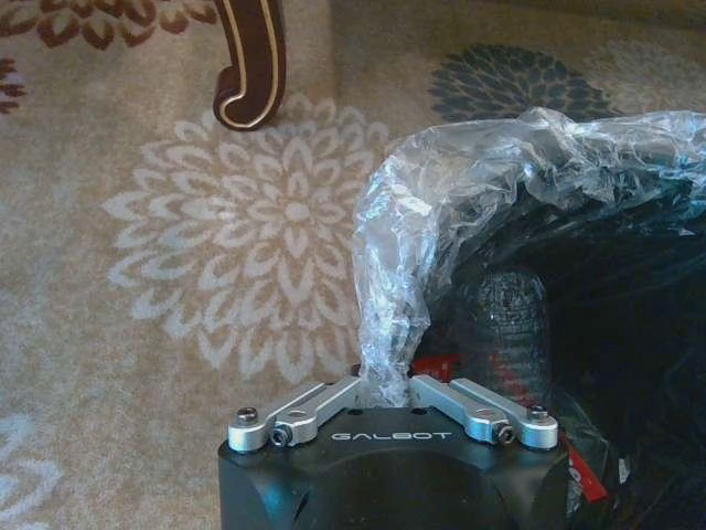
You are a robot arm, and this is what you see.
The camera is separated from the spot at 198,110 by 63.1 centimeters.
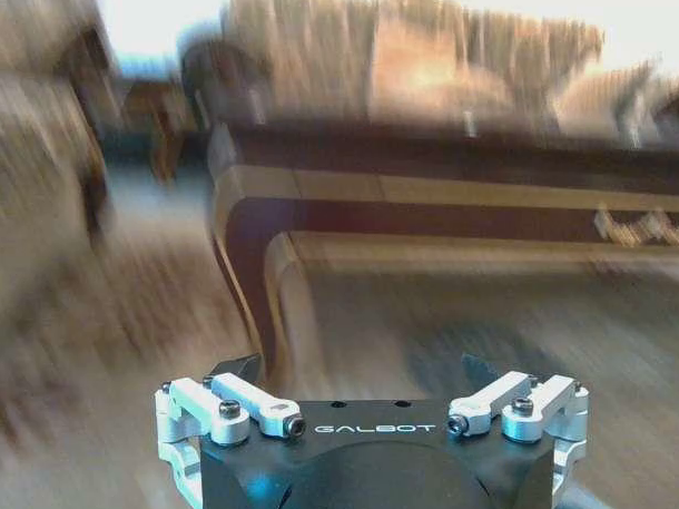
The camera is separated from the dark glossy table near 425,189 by 60.3 centimeters.
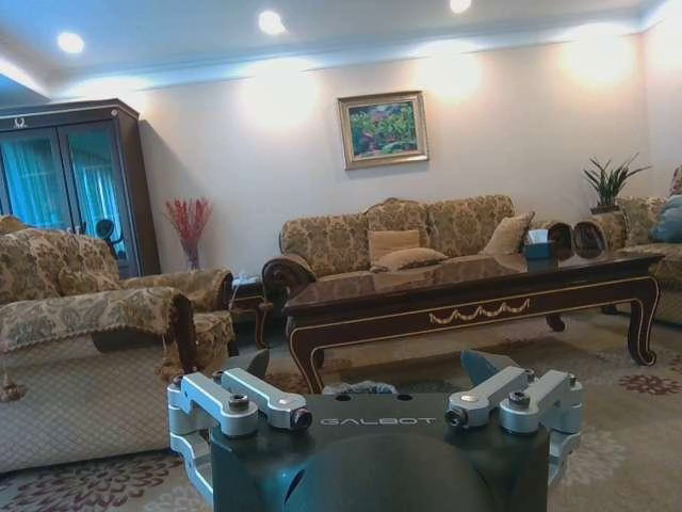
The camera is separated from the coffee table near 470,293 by 183.9 centimeters.
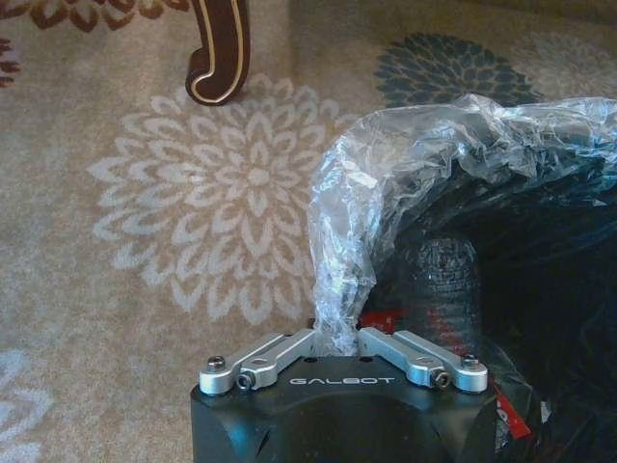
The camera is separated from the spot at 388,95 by 72.2 centimeters.
